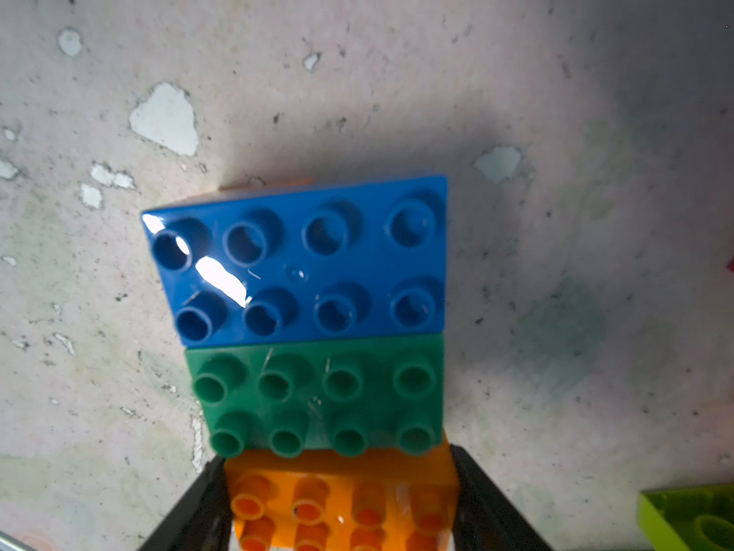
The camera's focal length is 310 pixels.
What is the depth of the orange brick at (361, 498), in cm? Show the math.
Real size ≈ 5.9 cm
Endpoints: (230, 507), (458, 493)
Apparent size = √((458 − 230)² + (507 − 493)²) = 228 px
Distance = focal length × real size / apparent size = 310 × 5.9 / 228 = 8.0 cm
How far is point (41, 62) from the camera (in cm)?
9.4
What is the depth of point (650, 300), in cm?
10.3
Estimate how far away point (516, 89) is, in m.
0.086
